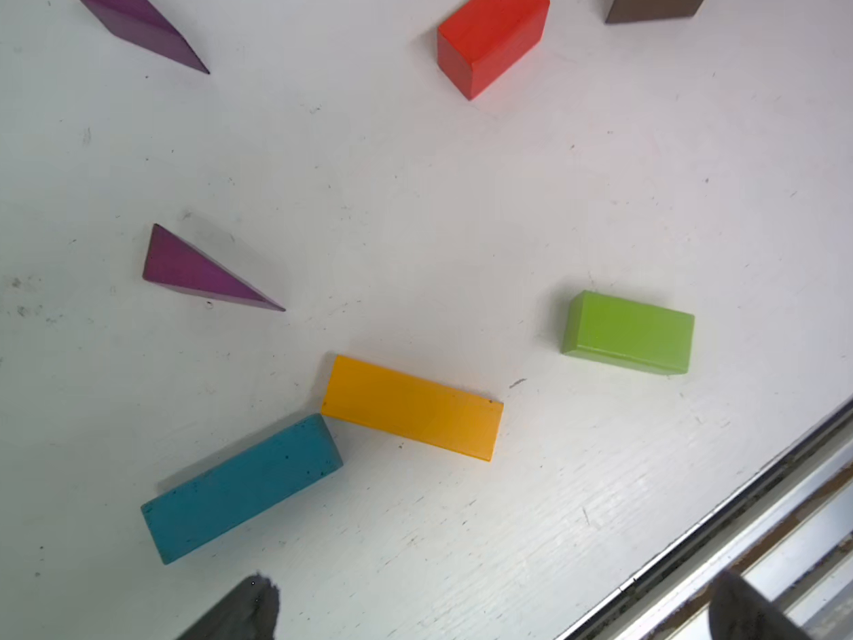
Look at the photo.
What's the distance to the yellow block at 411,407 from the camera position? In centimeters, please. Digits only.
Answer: 23.4
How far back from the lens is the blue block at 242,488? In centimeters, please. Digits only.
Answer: 22.4
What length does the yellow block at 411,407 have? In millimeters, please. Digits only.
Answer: 90
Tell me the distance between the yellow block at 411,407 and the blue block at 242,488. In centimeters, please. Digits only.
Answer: 8.9
